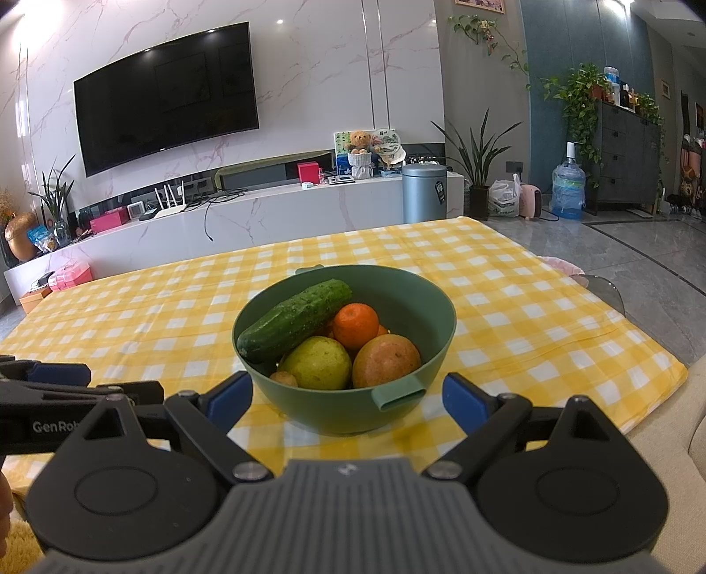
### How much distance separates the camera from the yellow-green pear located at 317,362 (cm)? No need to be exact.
Looks like 27 cm.

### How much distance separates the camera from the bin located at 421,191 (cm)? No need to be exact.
Looks like 164 cm.

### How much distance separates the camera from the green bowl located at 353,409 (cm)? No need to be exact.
Looks like 22 cm.

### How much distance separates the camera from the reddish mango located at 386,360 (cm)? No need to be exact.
Looks like 26 cm.

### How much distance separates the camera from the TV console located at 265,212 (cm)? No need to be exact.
Looks like 176 cm.

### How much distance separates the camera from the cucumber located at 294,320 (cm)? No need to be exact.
Looks like 27 cm.

